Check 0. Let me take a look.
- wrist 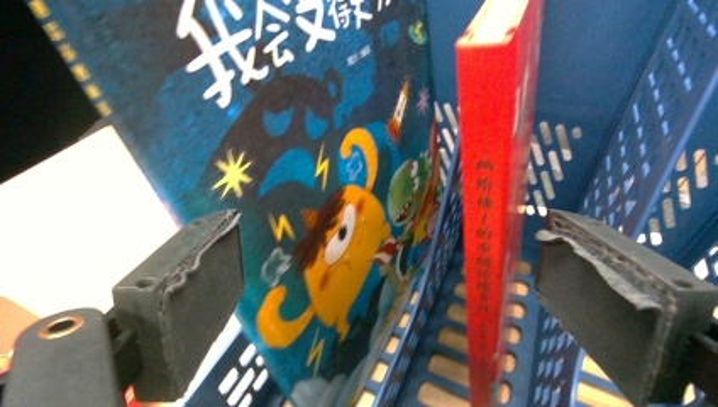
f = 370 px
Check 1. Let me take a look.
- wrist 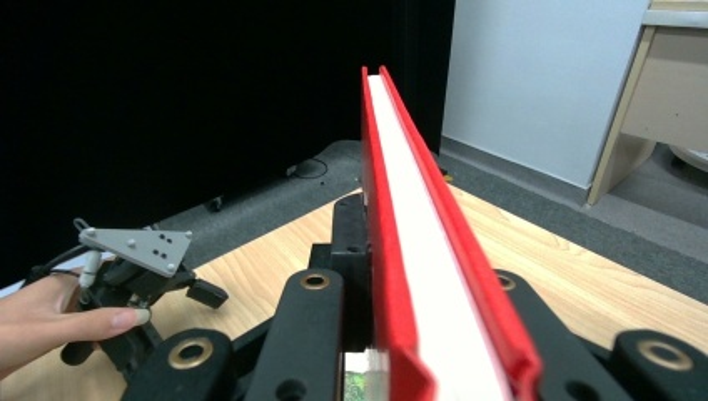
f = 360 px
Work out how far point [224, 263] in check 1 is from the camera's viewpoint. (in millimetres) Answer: The camera is 482 millimeters from point [224, 263] in check 1.
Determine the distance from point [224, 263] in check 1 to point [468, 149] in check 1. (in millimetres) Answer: The distance is about 1571 millimeters.
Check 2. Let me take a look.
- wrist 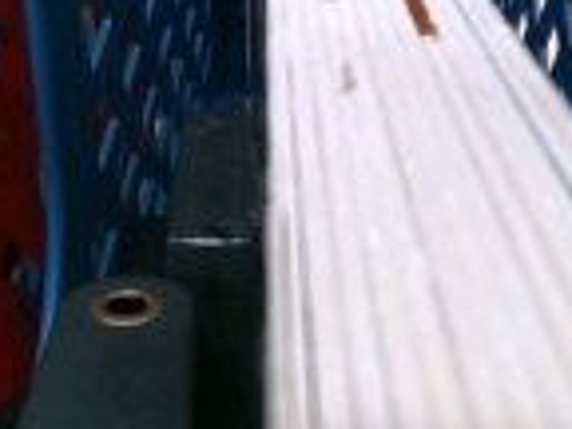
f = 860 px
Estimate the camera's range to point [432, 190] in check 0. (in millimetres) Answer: Roughly 315 millimeters.
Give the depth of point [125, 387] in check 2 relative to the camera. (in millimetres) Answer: 68 millimeters.
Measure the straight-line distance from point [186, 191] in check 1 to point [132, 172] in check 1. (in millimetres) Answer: Around 208 millimeters.
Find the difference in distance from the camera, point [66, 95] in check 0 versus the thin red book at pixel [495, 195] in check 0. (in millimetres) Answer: 1261 millimeters more distance.
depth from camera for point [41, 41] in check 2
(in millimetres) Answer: Its depth is about 106 millimeters.
